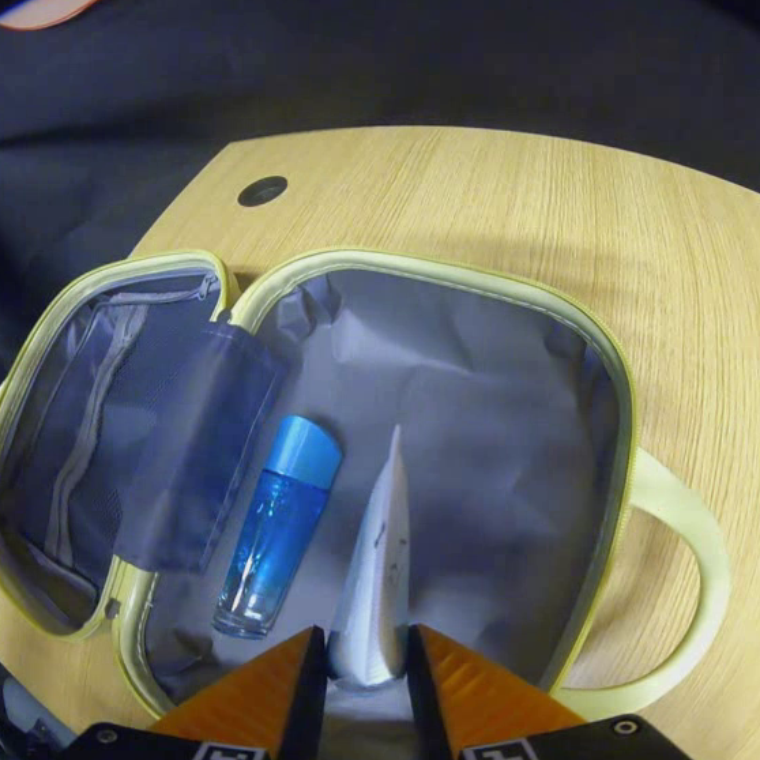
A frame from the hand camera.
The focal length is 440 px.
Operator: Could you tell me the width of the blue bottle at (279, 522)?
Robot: 3.7 cm.
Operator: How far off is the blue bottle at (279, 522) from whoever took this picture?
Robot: 22.7 cm.
